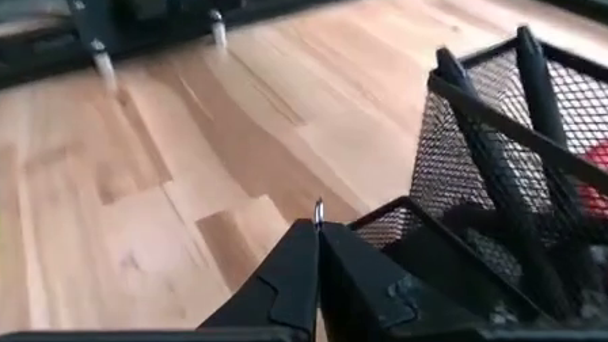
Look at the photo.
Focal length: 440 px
<question>How far are the spot at x=49, y=75 and the spot at x=478, y=200 from each other, in centimetres? Roughly is fine. Return JSON.</question>
<answer>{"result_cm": 35}</answer>
<question>Give the depth of the spot at x=320, y=83 relative to the camera. (Unit: centimetres) Roughly is fine. Return JSON.</question>
<answer>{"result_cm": 35}</answer>
<question>Between the spot at x=596, y=67 and the spot at x=320, y=83, how far is it, in centimetres? Roughly is fine. Return JSON.</question>
<answer>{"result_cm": 21}</answer>
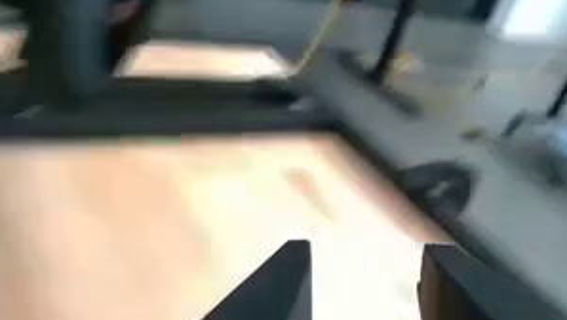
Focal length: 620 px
<question>How far are the spot at x=244, y=73 and the spot at x=556, y=214 from each other, in centimetres? Roughly is fine. Return JSON.</question>
<answer>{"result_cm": 235}</answer>
<question>Give the depth of the spot at x=461, y=10 relative to the camera. (Unit: centimetres) Roughly is fine. Return JSON.</question>
<answer>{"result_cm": 472}</answer>
<question>Between the spot at x=50, y=296 and the spot at x=503, y=37, how far is it, in centimetres? Roughly is fine. Return JSON.</question>
<answer>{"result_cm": 495}</answer>
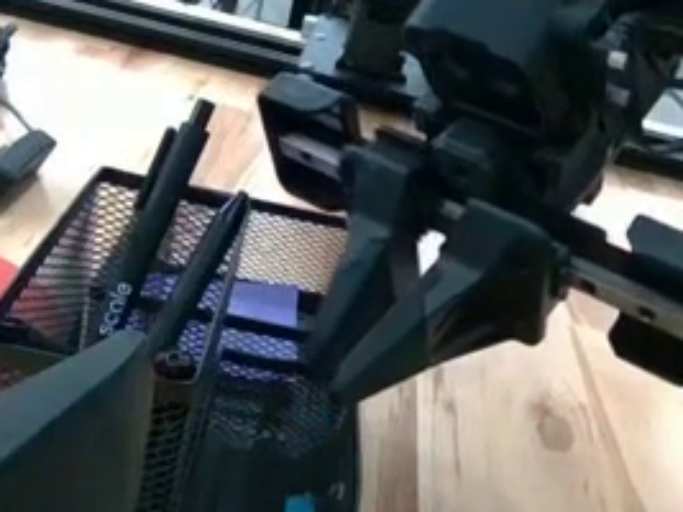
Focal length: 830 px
<question>How far are the spot at x=231, y=339 and the spot at x=221, y=29 from each other, in centimetres? Roughly is fine. Return JSON.</question>
<answer>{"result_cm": 51}</answer>
<question>Give the depth of the spot at x=656, y=344 relative to the camera. (Unit: centimetres) Roughly is fine. Return JSON.</question>
<answer>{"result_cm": 27}</answer>
<question>Between the spot at x=285, y=208 and the spot at x=620, y=364, how far is it, in centimetres? Roughly is fine. Return JSON.</question>
<answer>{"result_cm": 20}</answer>
